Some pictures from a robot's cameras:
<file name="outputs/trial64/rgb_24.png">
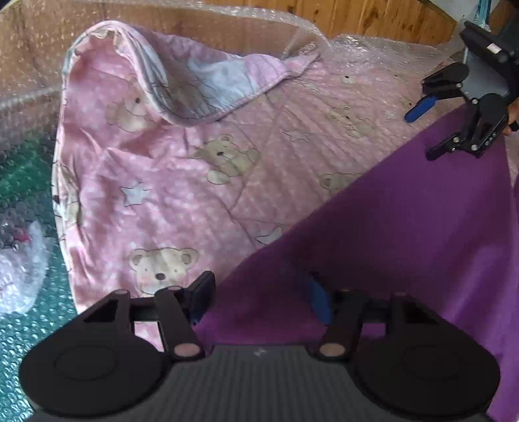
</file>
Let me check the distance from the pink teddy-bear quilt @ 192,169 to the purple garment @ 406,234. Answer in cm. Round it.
19 centimeters
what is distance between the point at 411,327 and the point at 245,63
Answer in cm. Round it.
31 centimeters
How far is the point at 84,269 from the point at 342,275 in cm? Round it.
18 centimeters
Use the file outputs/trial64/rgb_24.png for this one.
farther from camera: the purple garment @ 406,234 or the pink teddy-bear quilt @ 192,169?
the pink teddy-bear quilt
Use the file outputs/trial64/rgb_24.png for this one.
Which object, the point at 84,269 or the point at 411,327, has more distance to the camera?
the point at 84,269
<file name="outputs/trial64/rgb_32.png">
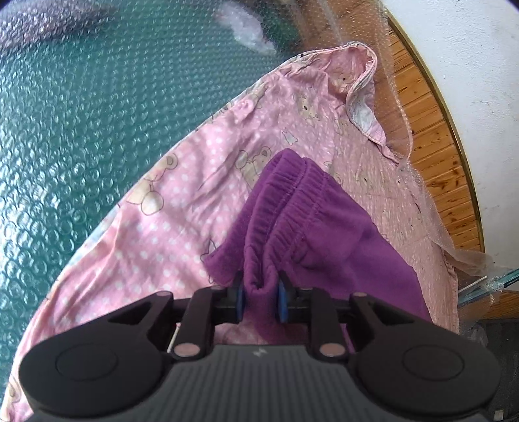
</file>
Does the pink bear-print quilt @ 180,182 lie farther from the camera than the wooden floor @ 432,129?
no
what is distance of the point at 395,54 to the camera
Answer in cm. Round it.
40 centimeters
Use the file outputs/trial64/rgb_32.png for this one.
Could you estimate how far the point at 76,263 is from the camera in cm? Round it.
10 centimeters
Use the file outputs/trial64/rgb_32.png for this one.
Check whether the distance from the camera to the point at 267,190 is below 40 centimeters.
yes
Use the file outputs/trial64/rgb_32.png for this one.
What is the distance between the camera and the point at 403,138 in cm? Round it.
50 centimeters
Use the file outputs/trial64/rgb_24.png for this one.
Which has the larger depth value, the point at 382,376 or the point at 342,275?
the point at 342,275
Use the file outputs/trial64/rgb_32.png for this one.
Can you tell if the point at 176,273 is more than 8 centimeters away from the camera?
yes
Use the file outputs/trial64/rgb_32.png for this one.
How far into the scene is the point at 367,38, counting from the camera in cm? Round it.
38 centimeters
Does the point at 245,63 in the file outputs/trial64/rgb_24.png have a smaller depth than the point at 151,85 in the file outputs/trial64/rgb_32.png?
no
